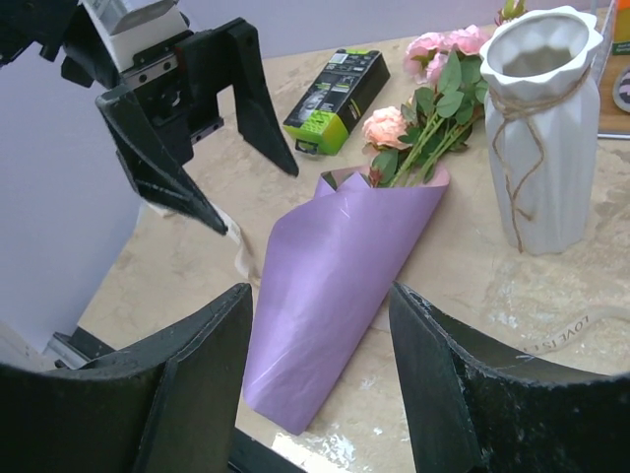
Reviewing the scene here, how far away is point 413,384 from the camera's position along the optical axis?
0.349 feet

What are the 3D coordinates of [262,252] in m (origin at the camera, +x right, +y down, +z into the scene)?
(-0.096, 0.016, 0.613)

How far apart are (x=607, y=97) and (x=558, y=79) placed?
0.294 metres

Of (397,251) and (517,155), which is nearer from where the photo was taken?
(517,155)

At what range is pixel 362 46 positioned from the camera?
0.753m

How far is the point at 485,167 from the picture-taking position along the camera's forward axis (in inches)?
19.76

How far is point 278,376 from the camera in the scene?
15.93 inches

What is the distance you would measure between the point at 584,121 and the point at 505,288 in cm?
20.3

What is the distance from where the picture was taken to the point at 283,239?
0.461 metres

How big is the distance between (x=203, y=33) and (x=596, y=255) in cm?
41.9

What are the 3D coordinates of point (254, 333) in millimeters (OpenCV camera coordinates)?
(-77, 102, 437)

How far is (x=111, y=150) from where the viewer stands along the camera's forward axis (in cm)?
78.9

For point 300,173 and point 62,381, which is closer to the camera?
point 62,381

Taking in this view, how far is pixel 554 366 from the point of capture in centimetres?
6.9

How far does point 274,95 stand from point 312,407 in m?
0.633

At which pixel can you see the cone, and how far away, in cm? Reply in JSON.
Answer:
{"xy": [335, 286], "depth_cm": 42.6}

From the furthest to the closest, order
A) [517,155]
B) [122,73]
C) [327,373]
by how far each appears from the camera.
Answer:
[327,373]
[517,155]
[122,73]

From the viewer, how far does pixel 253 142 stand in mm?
347

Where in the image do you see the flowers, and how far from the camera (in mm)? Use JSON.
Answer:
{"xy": [423, 99], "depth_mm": 529}
